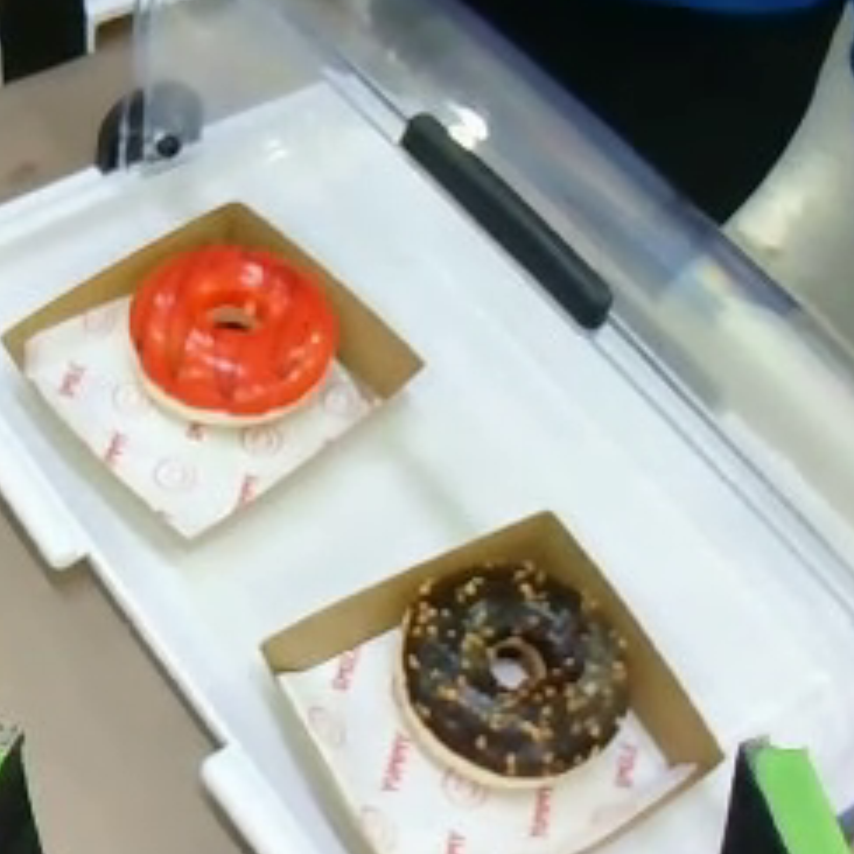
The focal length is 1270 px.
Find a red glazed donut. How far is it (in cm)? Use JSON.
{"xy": [232, 327], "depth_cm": 55.5}
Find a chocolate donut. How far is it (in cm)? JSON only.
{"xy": [488, 617], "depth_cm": 49.5}
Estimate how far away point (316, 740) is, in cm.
46.0
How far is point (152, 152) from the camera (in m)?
0.592
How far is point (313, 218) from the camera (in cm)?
63.8
